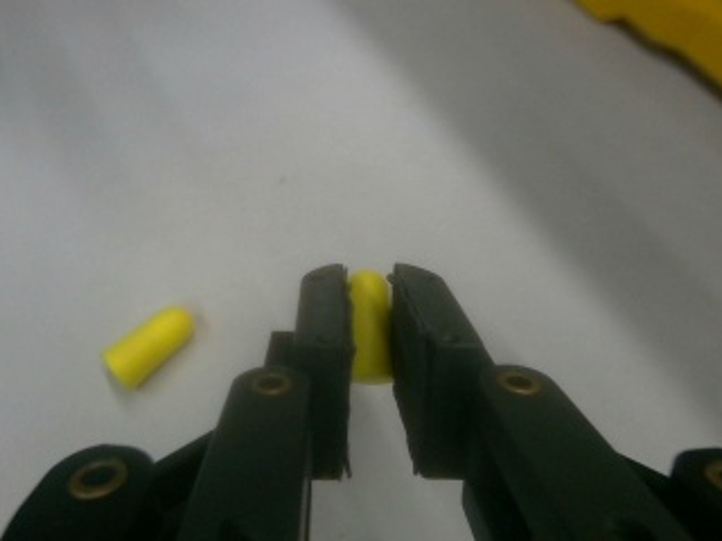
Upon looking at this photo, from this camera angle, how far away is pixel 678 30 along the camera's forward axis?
0.179 metres

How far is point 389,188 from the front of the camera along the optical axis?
0.160 metres

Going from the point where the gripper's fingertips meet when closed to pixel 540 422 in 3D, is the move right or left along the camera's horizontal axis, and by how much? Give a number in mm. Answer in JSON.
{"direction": "right", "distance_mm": 22}

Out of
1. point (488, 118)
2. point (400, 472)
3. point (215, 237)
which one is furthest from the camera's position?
point (488, 118)

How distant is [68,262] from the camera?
139 millimetres

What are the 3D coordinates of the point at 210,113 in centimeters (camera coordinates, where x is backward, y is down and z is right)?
(-16.7, -5.5, -5.2)

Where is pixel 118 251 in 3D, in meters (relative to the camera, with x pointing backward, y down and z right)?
(-0.142, -0.006, -0.073)

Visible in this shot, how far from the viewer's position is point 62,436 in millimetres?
119

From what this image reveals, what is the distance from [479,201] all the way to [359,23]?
89 mm

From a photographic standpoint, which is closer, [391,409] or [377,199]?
[391,409]

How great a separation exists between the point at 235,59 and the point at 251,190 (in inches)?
2.30

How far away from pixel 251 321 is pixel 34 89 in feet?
0.394

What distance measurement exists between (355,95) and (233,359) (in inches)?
4.03

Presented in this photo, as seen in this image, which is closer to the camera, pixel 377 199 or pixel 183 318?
pixel 183 318

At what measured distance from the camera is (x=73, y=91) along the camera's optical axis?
0.166m

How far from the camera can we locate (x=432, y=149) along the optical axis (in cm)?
16.8

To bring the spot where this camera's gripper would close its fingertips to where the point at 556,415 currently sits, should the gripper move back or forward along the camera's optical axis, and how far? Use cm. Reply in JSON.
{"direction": "back", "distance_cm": 4.8}

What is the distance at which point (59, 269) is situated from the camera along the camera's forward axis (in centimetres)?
13.8

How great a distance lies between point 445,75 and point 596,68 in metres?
0.058

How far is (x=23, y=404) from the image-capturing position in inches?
4.80

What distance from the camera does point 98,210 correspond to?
14.7cm

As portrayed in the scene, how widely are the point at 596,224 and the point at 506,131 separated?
4.3cm

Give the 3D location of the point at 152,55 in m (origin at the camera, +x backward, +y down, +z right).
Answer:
(-0.176, -0.080, -0.078)

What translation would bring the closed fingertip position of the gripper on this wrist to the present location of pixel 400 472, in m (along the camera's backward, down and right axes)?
(-0.012, 0.042, 0.010)

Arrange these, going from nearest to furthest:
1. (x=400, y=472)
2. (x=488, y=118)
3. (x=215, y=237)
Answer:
(x=400, y=472)
(x=215, y=237)
(x=488, y=118)

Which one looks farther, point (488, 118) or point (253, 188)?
point (488, 118)

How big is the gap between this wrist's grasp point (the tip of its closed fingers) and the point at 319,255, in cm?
3.9
